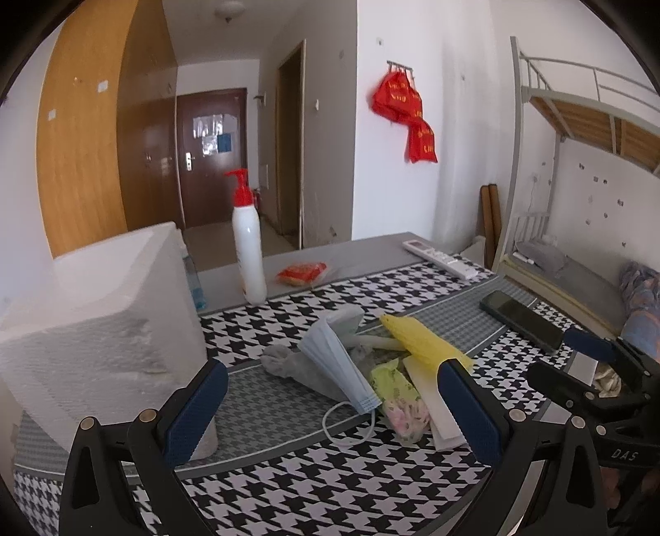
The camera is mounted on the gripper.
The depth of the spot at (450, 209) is 1805 millimetres.
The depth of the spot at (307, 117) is 1643 millimetres.
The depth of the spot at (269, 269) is 479 millimetres.
